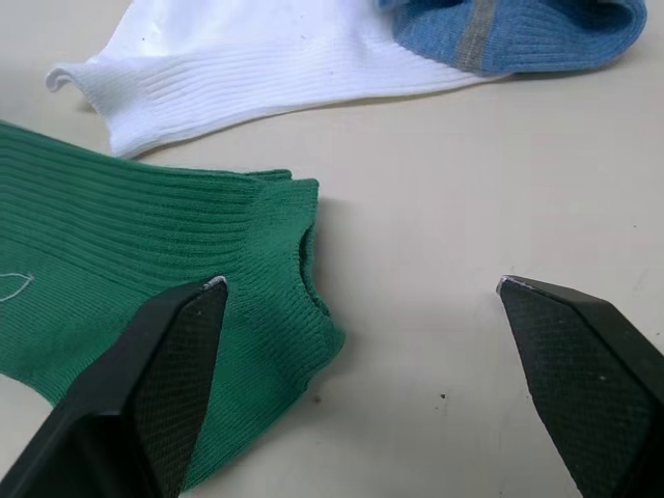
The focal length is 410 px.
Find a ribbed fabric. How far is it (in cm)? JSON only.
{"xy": [488, 36], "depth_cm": 15.2}
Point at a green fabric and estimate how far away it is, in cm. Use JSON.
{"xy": [107, 232], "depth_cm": 13.9}
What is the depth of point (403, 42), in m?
0.166
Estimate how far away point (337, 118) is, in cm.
15.8
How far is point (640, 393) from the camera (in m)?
0.058
